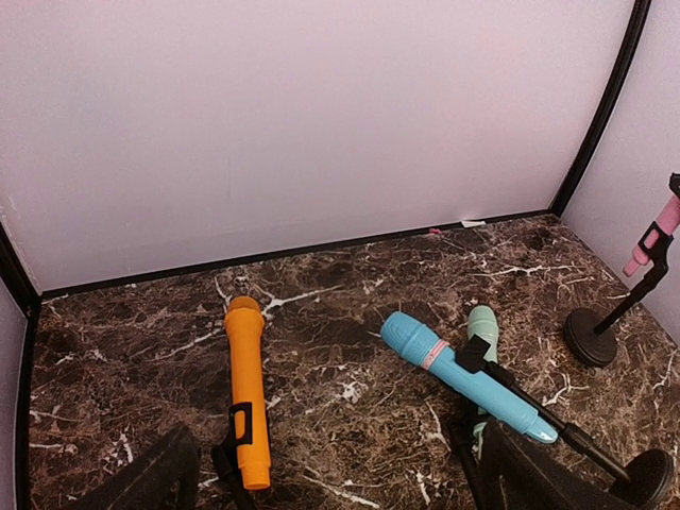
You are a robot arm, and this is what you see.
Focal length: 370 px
**Is the mint-green microphone @ (482, 324) the wrong answer to 'which is more to the right in this image, the mint-green microphone @ (482, 324) or the orange microphone @ (244, 323)?'
A. no
B. yes**
A

**From the camera's view, a person staring at the orange microphone @ (244, 323) hears 'look at the mint-green microphone @ (482, 324)'. Which way do they turn, right or left?
A. left
B. right**
B

